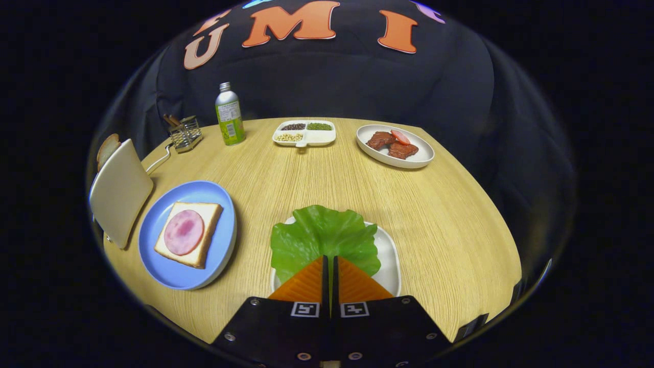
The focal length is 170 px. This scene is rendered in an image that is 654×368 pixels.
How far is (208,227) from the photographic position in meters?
0.173

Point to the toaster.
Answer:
(120, 191)

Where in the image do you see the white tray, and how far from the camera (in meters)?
(391, 258), 0.173 meters

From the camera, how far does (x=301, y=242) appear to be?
162mm

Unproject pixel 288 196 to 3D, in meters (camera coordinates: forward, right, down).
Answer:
(0.261, -0.067, 0.010)

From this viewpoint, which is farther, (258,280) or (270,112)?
(270,112)

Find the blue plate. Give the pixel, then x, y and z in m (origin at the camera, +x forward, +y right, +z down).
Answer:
(225, 205), at (0.212, -0.155, 0.024)

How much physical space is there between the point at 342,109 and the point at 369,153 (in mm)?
360

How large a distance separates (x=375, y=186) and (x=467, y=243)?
0.687ft

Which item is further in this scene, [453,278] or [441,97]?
[441,97]

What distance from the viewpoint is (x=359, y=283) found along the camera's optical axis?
3.79 inches

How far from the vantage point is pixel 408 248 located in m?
0.197

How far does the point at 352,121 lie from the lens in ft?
1.805

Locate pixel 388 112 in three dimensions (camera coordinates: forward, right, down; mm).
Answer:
(583, 235, -364)

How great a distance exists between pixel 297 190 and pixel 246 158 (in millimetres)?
171

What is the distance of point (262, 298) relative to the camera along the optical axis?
0.221ft

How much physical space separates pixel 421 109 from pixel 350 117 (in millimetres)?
314

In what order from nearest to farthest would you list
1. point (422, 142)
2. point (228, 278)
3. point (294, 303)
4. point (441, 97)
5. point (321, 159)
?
point (294, 303), point (228, 278), point (321, 159), point (422, 142), point (441, 97)

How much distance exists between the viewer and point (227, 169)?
0.304 meters

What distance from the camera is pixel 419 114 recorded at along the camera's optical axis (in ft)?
1.866
